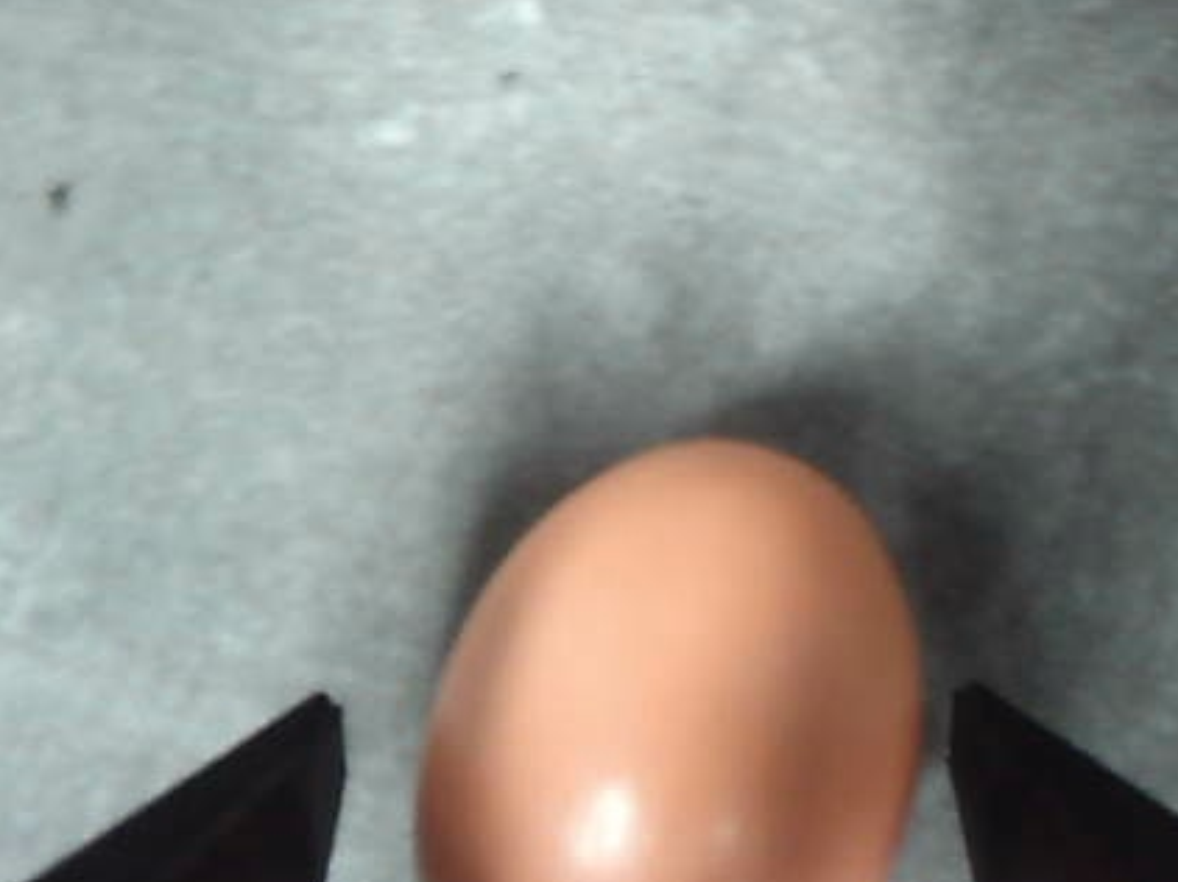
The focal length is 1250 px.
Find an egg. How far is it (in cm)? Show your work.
Pixel: (665, 788)
Edges: (433, 716), (899, 833)
Apparent size = √((899 − 433)² + (833 − 716)²) = 480 px
Actual size ≈ 4.2 cm
Distance = focal length × actual size ÷ apparent size = 1250 × 4.2 ÷ 480 = 10.9 cm
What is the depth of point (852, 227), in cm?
13.5
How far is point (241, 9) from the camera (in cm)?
15.0
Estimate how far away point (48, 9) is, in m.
0.15
